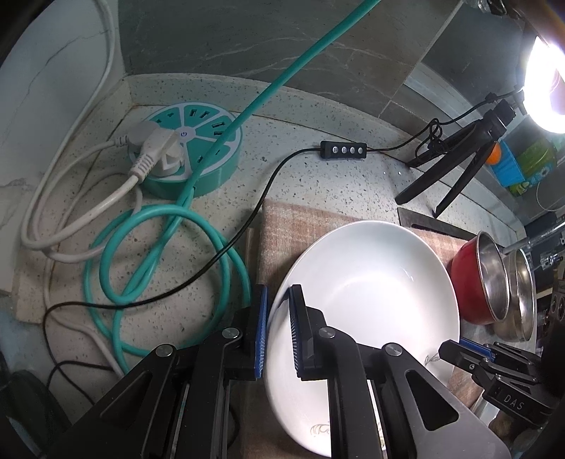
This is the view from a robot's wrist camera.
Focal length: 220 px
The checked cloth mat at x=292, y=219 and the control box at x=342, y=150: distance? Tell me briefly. ~5.3 inches
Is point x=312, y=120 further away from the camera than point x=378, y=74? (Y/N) Y
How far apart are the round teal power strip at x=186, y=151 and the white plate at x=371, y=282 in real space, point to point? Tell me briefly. Somewhere around 7.6 inches.
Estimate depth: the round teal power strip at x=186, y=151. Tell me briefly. Around 6.8 inches.
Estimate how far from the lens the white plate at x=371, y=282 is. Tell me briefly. About 6.3 inches from the camera.
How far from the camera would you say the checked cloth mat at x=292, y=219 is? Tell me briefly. Roughly 6.8 inches from the viewpoint.
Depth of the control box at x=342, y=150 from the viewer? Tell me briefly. The depth is 9.6 inches.
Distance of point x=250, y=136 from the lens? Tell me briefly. Roughly 9.3 inches.
